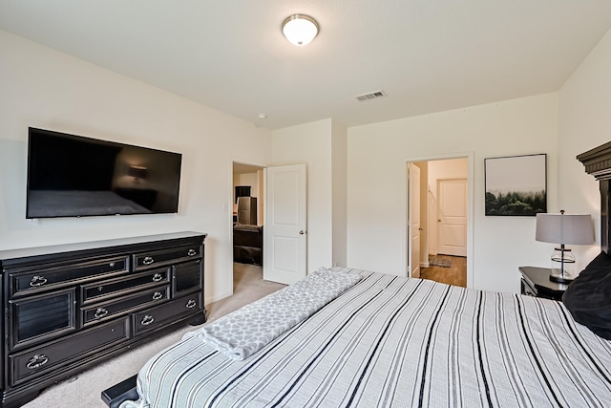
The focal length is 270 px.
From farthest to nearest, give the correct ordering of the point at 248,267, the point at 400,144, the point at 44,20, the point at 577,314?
1. the point at 248,267
2. the point at 400,144
3. the point at 44,20
4. the point at 577,314

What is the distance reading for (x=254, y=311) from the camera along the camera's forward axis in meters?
1.50

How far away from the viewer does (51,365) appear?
1.89 metres

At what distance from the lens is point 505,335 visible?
1.30 metres

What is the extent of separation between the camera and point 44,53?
219 cm

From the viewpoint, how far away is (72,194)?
2.21 metres

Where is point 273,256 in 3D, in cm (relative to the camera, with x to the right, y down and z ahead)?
(-54, 89, 449)

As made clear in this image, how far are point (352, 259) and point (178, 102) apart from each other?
341cm

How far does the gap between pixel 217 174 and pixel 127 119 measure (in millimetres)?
1194

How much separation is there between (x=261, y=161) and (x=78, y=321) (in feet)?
10.1

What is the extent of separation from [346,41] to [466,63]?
119cm

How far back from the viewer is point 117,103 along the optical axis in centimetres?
265

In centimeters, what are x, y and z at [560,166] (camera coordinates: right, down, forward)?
(287, -42, 299)

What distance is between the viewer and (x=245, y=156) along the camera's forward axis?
4.12m

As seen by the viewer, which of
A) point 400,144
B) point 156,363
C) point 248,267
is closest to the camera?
point 156,363

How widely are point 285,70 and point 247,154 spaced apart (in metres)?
1.84

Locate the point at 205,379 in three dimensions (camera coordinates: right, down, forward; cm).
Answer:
(-37, 65, 98)

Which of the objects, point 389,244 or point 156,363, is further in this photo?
point 389,244

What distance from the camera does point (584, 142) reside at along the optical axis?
7.85 feet

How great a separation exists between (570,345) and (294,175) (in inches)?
139

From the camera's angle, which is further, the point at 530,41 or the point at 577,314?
the point at 530,41

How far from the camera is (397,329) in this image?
1.36m

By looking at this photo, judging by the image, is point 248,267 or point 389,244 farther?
point 248,267
